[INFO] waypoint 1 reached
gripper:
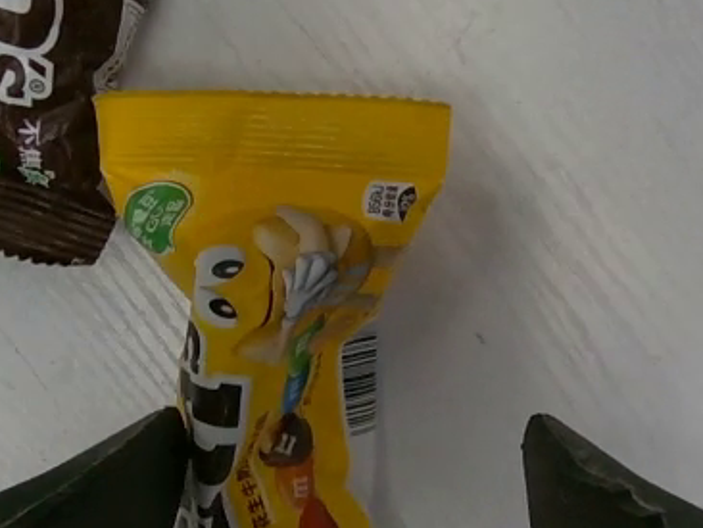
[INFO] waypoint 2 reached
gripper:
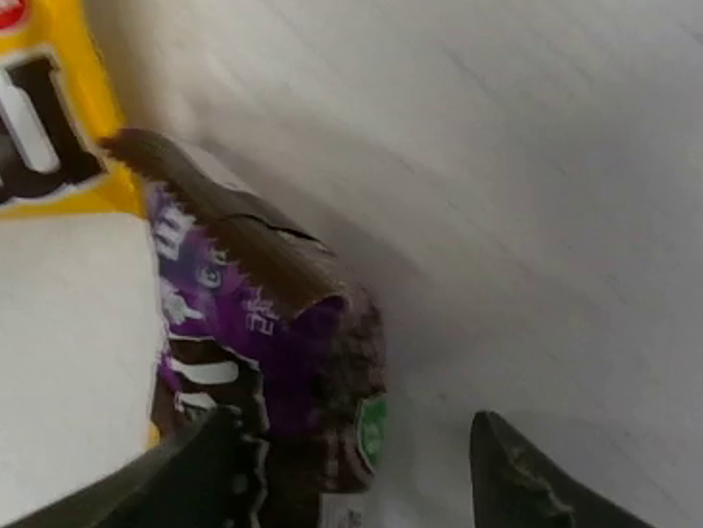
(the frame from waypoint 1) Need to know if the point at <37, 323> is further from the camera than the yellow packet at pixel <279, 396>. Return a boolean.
true
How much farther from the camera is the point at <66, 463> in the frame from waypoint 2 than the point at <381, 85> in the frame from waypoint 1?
2.5 centimetres
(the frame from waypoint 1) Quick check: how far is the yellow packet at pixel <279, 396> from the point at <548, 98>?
about 8.2 centimetres
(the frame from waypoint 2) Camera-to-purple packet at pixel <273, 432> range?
about 12.6 centimetres
